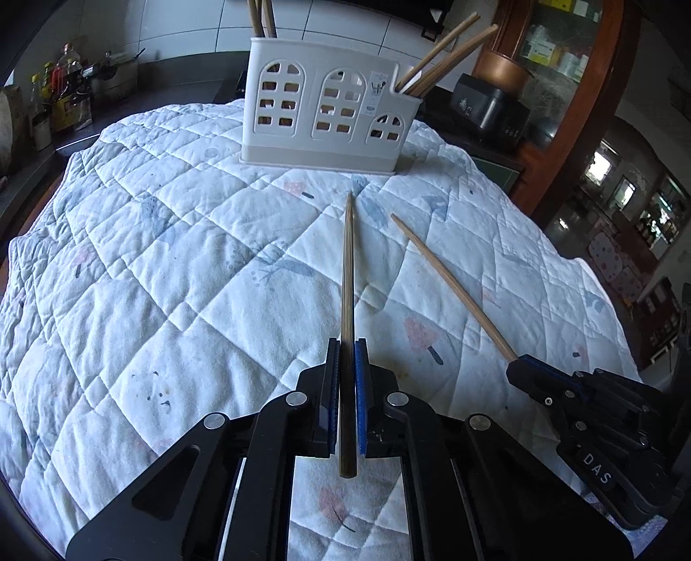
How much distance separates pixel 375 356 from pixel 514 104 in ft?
3.433

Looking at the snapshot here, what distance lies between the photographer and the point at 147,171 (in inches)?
8.68

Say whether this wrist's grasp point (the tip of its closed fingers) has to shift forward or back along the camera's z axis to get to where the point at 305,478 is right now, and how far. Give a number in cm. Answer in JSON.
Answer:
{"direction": "back", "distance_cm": 3.2}

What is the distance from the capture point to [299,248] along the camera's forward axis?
0.196 m

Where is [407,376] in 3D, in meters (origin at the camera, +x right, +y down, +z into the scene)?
(0.035, 0.058, 0.148)

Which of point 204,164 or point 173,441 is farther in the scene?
point 204,164

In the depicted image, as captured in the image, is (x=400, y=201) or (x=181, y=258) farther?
(x=400, y=201)

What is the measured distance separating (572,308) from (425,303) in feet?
0.727

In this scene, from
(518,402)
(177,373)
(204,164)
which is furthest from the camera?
(204,164)

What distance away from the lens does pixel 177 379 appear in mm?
112

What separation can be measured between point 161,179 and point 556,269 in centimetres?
49.7

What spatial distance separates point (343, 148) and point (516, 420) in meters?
0.305

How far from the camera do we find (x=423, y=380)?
0.148m

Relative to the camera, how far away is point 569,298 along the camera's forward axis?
0.819ft

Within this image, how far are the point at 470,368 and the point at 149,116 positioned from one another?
0.625 metres

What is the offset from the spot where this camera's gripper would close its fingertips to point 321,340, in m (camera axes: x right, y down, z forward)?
(-0.016, 0.001, 0.020)

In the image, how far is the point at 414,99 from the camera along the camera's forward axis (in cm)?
24.1

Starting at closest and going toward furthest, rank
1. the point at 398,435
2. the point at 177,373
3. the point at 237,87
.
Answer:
1. the point at 398,435
2. the point at 177,373
3. the point at 237,87

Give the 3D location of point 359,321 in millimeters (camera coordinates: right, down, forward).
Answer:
(7, 26, 166)

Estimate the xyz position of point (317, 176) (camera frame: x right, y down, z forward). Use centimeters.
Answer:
(-3.4, -11.0, 26.9)

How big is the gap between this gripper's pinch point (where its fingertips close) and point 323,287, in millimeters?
57

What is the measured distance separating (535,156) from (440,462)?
3.947 ft

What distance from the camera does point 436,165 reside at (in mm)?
392

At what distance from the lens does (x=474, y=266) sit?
0.780 feet

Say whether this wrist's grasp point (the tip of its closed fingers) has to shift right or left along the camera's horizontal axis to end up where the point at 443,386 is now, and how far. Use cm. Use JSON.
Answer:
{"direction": "right", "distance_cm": 5.9}

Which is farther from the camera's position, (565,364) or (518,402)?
(565,364)

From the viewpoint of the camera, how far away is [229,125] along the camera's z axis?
1.078ft
